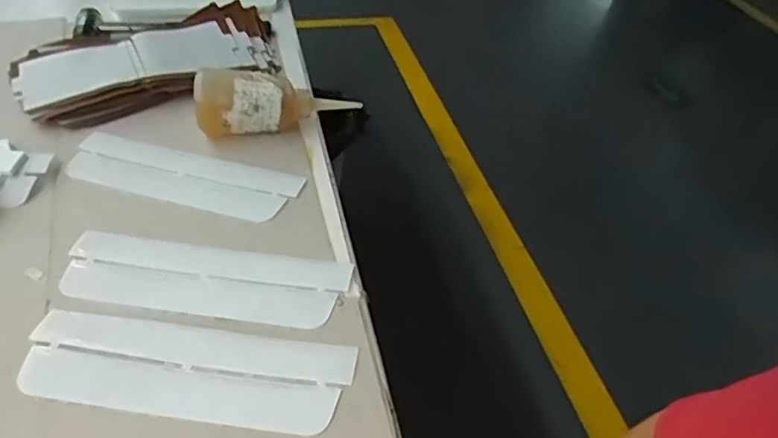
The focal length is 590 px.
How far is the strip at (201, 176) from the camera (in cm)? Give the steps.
Opposite edges: (76, 154), (286, 200)
Physical size ≈ 20.4 cm
Size in pixels = sqrt((286 - 76)^2 + (200 - 154)^2) = 215 px
Depth = focal length * physical size / size in pixels = 590 * 20.4 / 215 = 56.0 cm
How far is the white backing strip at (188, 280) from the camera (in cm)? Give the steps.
Opposite edges: (69, 254), (349, 290)
Physical size ≈ 22.3 cm
Size in pixels = sqrt((349 - 69)^2 + (290 - 254)^2) = 282 px
Depth = focal length * physical size / size in pixels = 590 * 22.3 / 282 = 46.7 cm
